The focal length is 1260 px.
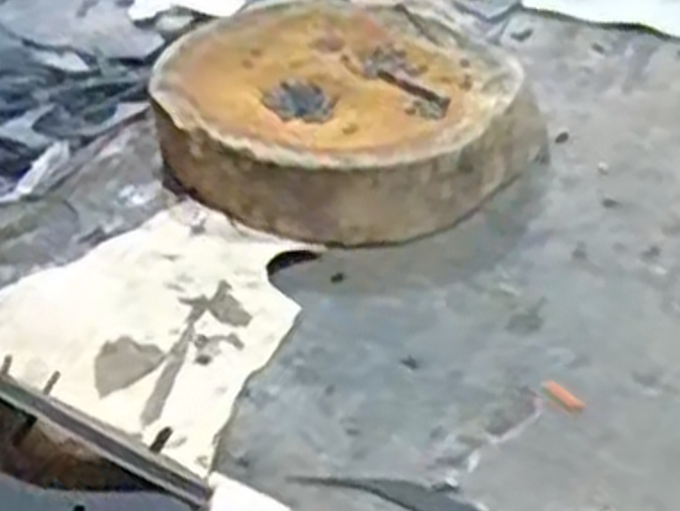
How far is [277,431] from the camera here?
929 millimetres

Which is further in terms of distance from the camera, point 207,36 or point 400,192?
point 207,36

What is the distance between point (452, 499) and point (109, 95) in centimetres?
72.6

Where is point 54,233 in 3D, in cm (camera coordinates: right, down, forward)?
(-25.7, -2.0, 114.4)

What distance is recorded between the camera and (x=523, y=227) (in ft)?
3.797

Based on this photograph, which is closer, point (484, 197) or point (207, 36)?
point (484, 197)

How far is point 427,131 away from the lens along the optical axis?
45.51 inches

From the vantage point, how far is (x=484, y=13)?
1508mm

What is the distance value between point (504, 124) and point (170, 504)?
537 mm

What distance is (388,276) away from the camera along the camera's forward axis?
3.610 feet

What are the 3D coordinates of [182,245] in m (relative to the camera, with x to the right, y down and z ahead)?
(-0.138, -0.009, 1.116)

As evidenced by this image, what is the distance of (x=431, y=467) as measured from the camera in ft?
2.962

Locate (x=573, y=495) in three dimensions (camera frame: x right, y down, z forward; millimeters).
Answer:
(162, 167, 873)

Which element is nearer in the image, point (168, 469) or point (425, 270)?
point (168, 469)

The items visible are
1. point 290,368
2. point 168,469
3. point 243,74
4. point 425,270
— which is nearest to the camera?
point 168,469

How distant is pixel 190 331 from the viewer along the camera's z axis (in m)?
1.014

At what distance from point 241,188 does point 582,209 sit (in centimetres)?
32.1

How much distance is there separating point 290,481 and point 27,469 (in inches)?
7.59

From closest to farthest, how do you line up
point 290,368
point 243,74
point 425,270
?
1. point 290,368
2. point 425,270
3. point 243,74

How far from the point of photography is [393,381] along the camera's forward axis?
98.8 cm

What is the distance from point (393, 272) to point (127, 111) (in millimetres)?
415

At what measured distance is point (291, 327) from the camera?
102.8cm

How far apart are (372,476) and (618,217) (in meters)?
0.409
